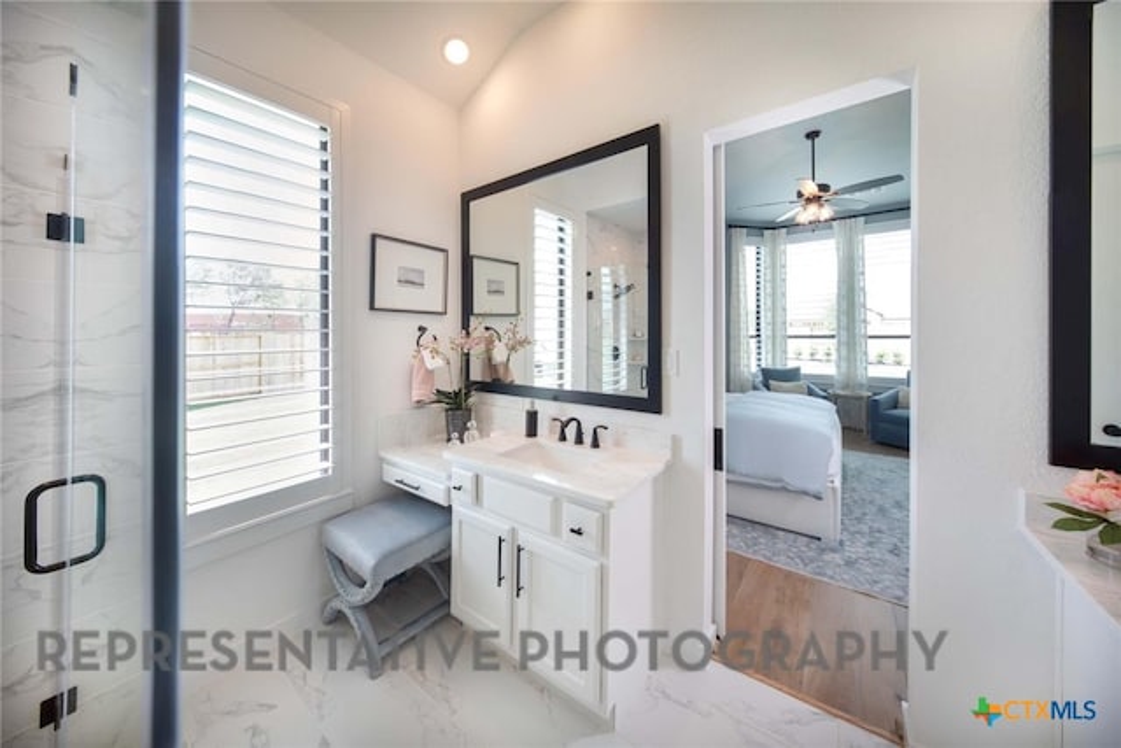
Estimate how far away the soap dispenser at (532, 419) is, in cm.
208.0
